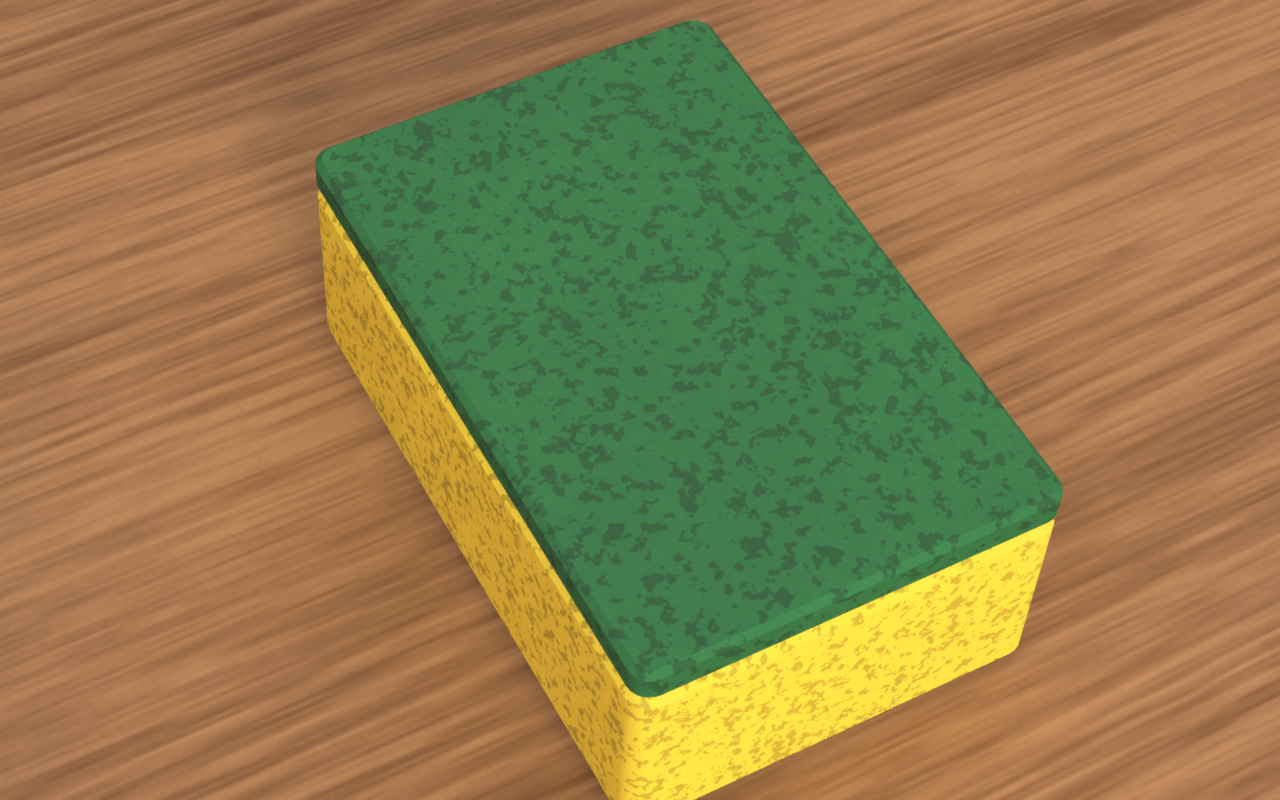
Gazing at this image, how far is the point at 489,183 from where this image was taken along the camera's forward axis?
38.3 cm

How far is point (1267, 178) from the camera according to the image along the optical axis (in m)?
0.45

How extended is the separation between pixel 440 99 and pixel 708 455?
4.66 inches

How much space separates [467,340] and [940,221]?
10.5 cm

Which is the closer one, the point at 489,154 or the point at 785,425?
the point at 785,425

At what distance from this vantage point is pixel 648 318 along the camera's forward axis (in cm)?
36.9

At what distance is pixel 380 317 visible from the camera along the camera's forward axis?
15.06 inches

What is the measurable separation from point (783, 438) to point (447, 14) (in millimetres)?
137

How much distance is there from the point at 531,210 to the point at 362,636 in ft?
0.22

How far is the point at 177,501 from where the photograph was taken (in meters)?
0.40

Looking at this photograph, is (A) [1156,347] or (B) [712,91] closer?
(B) [712,91]

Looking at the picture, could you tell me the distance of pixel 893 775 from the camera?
1.221 feet

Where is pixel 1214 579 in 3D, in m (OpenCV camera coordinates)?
(0.086, 0.027, 0.395)

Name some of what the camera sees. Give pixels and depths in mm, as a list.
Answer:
- sponge [679,411]: 359 mm

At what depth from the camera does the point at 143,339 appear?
0.41m

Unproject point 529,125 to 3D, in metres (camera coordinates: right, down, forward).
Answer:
(-0.016, -0.041, 0.390)

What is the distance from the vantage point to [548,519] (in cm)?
34.7

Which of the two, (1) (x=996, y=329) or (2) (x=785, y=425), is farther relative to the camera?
(1) (x=996, y=329)
